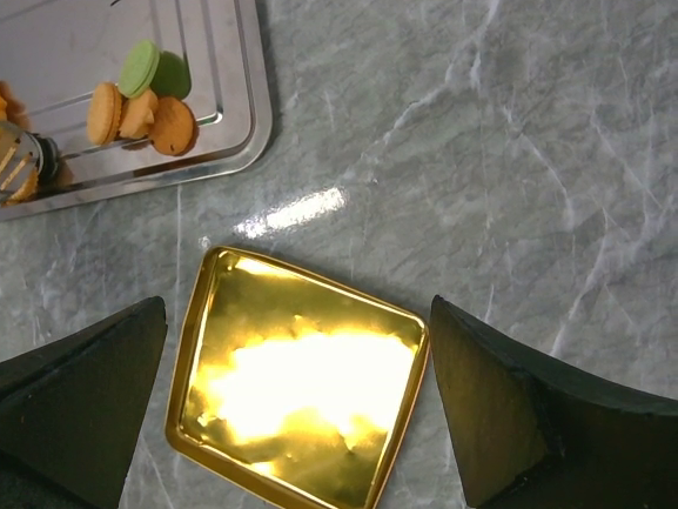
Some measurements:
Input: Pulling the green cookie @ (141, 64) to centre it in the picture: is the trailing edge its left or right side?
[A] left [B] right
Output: A
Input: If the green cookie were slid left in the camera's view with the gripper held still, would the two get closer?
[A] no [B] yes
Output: A
